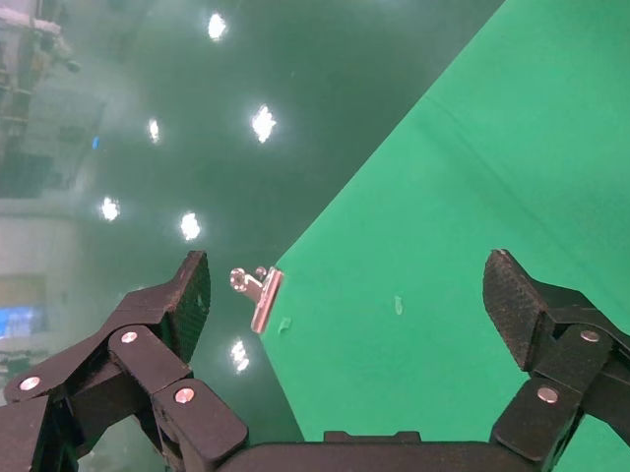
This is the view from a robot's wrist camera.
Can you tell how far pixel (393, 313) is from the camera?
0.341 metres.

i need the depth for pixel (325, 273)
0.390 metres.

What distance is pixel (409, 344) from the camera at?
0.330 metres.

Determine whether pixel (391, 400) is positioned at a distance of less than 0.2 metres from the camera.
Nope.

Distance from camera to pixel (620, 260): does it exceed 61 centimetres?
Nope.

